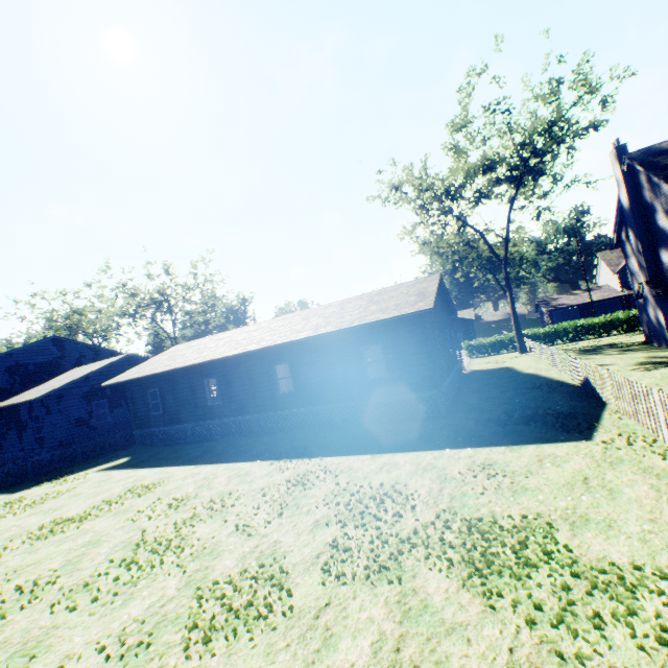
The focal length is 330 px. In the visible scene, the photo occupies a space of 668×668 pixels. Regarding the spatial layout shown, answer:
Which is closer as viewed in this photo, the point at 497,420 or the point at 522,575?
the point at 522,575

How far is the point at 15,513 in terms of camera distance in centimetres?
1251

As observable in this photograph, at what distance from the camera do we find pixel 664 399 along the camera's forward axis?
707cm

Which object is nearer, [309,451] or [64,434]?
[309,451]

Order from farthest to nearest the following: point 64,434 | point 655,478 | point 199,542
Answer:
point 64,434, point 199,542, point 655,478

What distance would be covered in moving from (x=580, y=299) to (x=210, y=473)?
2448 inches

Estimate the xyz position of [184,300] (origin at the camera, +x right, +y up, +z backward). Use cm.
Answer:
(-2314, 524, -5159)

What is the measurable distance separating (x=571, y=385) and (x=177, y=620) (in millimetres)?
16311

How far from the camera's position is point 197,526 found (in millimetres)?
8242

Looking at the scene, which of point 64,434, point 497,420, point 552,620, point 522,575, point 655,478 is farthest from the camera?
point 64,434

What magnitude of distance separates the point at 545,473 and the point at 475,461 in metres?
1.70

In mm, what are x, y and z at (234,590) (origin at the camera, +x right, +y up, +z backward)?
(-1640, -4217, -5496)

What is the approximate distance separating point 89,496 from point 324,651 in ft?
43.0

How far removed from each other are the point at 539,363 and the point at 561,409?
12.8 meters

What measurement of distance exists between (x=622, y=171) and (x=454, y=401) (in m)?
17.3

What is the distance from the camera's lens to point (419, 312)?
13234 millimetres

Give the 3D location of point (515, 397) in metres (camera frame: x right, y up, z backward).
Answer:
(8.04, -2.80, -14.84)

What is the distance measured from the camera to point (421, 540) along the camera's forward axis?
5766 mm

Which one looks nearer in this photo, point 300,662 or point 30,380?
point 300,662

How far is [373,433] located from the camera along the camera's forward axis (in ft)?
44.5

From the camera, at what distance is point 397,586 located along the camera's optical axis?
4.88 meters

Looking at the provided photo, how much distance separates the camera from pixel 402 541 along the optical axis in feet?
19.3

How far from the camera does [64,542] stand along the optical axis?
8961 millimetres
